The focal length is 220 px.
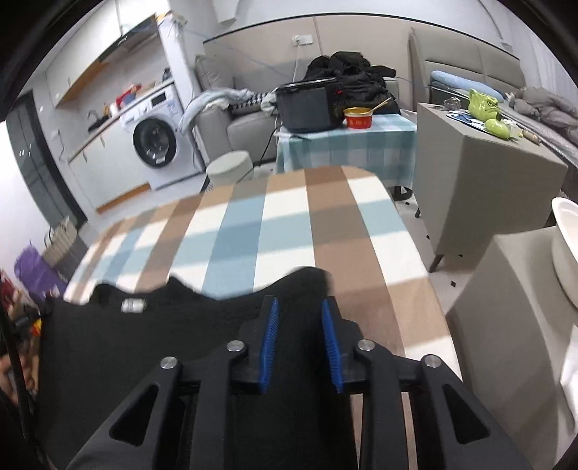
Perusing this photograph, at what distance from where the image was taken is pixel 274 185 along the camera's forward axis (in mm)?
395

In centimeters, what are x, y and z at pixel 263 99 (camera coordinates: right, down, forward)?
(-25.5, -109.3, 134.9)

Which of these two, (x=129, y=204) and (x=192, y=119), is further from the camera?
(x=129, y=204)

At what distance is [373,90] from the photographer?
108.0 centimetres

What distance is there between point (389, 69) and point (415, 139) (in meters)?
1.31

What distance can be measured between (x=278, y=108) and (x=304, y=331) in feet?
3.31

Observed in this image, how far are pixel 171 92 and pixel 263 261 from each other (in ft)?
6.20

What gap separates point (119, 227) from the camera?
428mm

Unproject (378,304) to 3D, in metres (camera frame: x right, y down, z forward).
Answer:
(0.076, 0.054, 0.194)

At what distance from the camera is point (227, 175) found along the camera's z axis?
1.28 meters

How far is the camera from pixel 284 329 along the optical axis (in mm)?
150

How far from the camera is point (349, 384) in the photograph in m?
0.06

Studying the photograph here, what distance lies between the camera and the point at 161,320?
20.3cm

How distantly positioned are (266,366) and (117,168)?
2552 millimetres

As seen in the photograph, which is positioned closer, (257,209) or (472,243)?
(257,209)

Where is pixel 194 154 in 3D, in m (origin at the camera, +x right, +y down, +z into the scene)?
(-0.900, -0.815, 1.649)

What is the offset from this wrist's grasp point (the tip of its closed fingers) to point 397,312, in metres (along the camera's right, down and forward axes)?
(0.091, 0.024, 0.054)

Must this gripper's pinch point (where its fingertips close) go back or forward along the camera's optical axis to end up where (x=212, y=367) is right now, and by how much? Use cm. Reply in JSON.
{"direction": "back", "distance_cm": 6.6}

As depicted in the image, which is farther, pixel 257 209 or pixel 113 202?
pixel 113 202

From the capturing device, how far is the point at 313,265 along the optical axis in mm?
247

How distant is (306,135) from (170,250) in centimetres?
76.5

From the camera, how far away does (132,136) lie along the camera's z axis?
4.454 ft

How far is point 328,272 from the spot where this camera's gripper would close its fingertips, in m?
0.11

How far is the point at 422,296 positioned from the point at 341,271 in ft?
0.29

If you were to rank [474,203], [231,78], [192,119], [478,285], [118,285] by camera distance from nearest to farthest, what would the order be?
[478,285]
[118,285]
[474,203]
[192,119]
[231,78]

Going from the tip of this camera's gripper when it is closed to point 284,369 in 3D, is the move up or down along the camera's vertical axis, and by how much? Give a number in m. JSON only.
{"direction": "down", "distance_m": 0.046}

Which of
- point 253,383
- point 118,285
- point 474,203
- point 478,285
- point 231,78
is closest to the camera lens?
point 253,383
